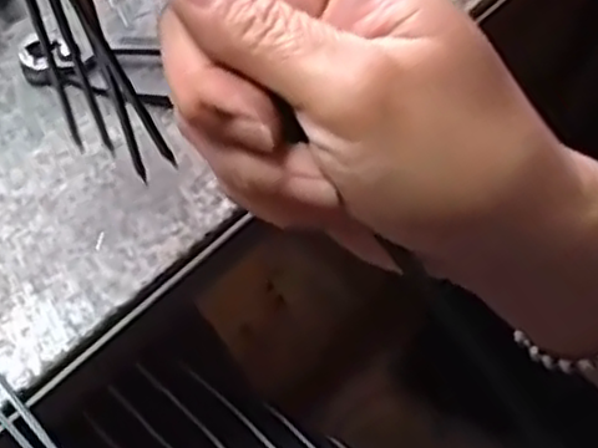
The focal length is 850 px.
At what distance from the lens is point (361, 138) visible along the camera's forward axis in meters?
0.189

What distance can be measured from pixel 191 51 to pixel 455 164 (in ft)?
0.220

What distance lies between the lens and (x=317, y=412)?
113.3cm

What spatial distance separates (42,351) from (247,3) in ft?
0.704

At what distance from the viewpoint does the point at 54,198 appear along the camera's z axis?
0.387 metres

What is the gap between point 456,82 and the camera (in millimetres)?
192

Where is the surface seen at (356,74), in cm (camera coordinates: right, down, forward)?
(1.2, -3.3, 18.6)

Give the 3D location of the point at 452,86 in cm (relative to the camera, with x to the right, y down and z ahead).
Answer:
(3.3, -3.1, 19.2)

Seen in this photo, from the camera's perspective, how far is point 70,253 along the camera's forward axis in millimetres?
376

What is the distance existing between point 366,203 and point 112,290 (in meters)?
0.200

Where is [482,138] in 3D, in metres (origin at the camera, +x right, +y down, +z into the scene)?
(0.040, -0.019, 0.196)

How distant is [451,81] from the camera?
7.55 inches

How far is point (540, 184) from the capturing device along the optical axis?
0.206m

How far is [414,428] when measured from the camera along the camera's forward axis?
115.9 cm

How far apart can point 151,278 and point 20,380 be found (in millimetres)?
71

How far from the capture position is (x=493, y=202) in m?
0.199

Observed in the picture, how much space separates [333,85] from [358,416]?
3.297 ft
